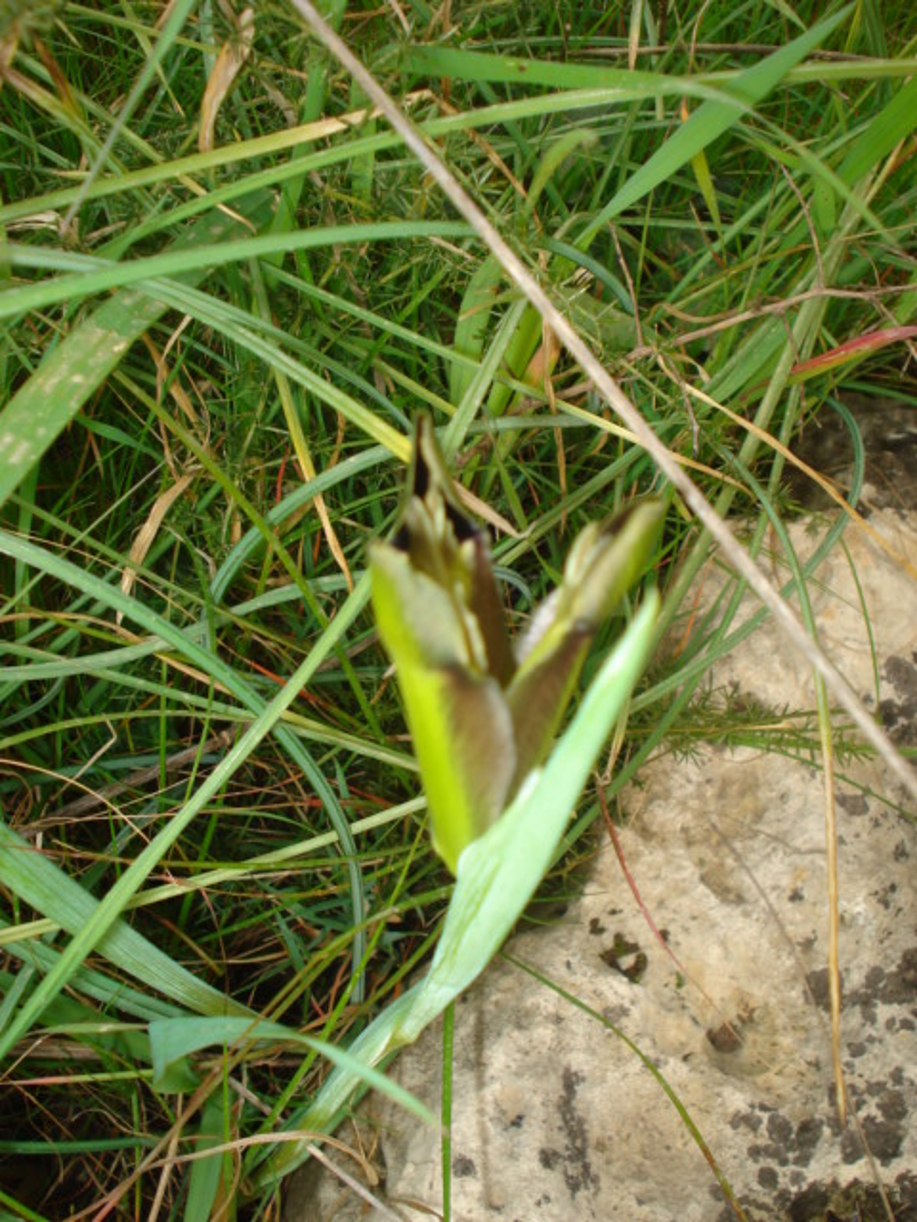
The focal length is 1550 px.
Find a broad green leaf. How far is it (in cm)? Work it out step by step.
Location: (488, 883)
Opposite edges: (270, 1180), (654, 590)
Size in the image = √((654 − 270)² + (1180 − 590)²) = 704 px
Actual size ≈ 8.0 cm
Depth = focal length × actual size ÷ size in the image = 1550 × 8.0 ÷ 704 = 17.6 cm
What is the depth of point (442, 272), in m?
0.253
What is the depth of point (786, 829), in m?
0.254
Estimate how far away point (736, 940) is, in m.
0.248
